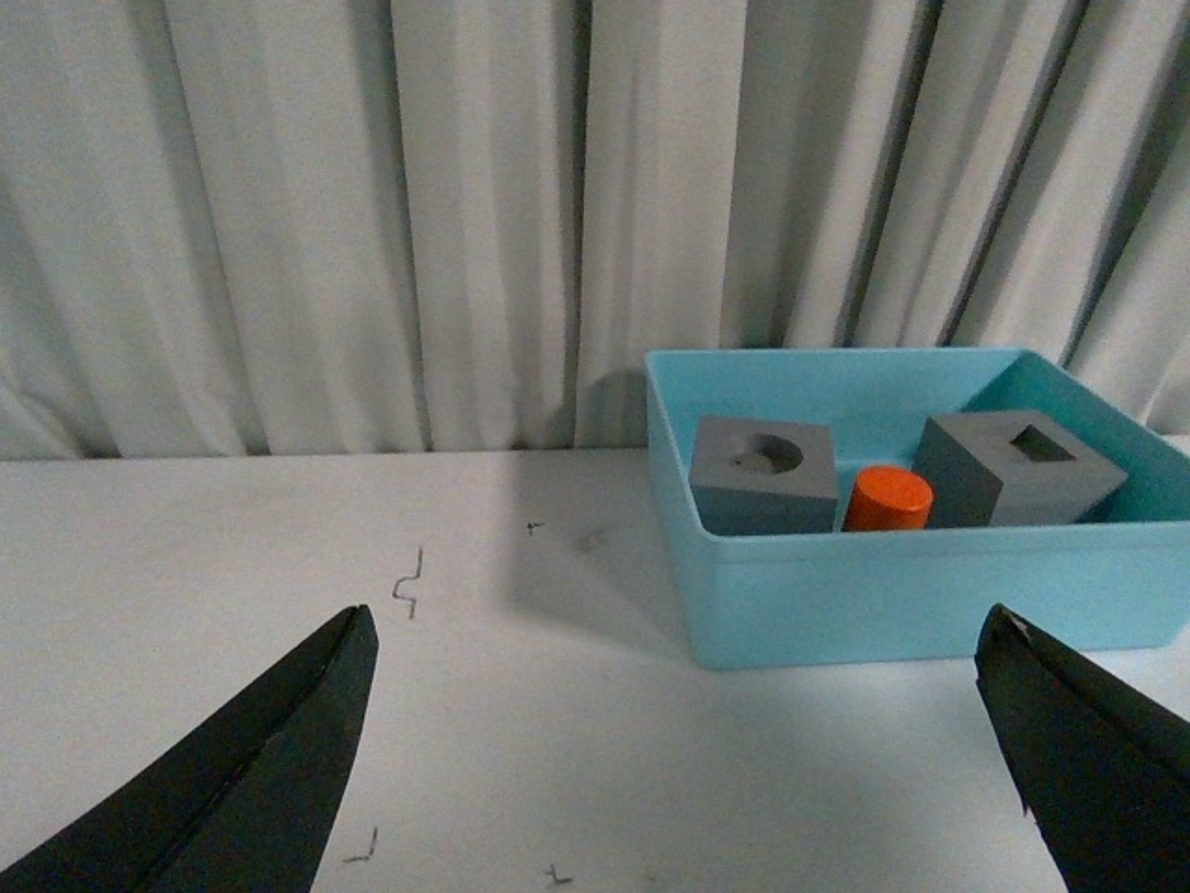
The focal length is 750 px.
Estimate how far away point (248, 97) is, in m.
0.459
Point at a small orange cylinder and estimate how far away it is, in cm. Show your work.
Pixel: (889, 497)
Endpoints: (852, 498), (932, 498)
Span in the image = 932 - 852 = 80 px
Real span ≈ 4.5 cm
Depth = focal length × real span / span in the image = 750 × 4.5 / 80 = 42.2 cm
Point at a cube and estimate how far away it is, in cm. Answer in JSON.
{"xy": [763, 475], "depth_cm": 45.1}
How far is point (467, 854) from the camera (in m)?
0.335
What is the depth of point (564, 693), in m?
0.416
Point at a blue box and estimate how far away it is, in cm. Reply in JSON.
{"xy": [791, 599], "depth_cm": 39.1}
